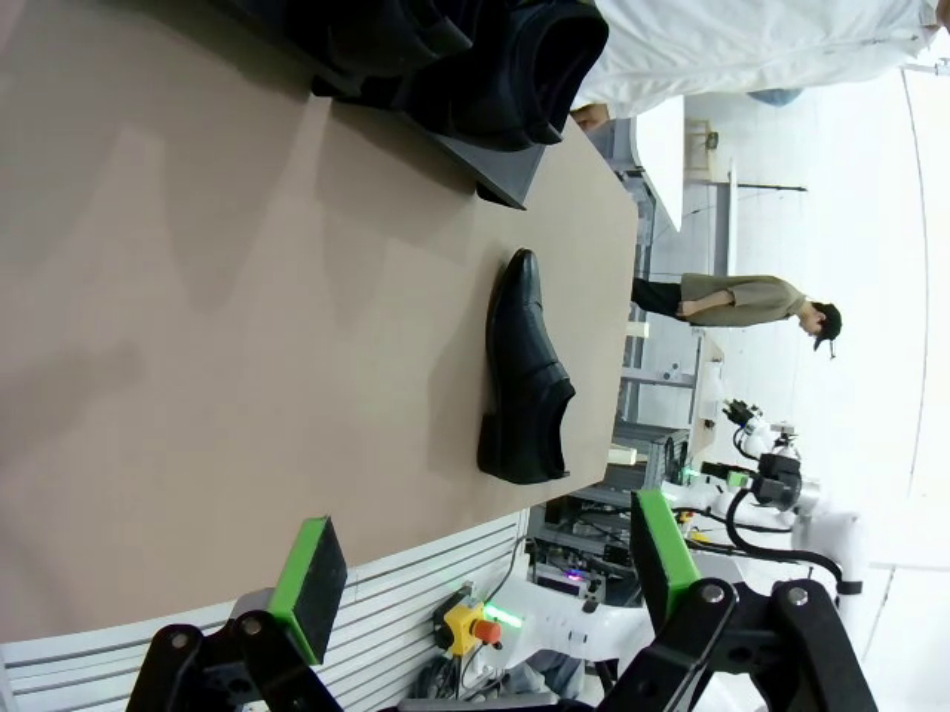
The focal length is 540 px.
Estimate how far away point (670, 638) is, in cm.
8.6
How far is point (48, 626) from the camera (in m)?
0.22
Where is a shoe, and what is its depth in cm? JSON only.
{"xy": [520, 444], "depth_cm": 60.0}
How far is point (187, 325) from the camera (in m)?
0.30
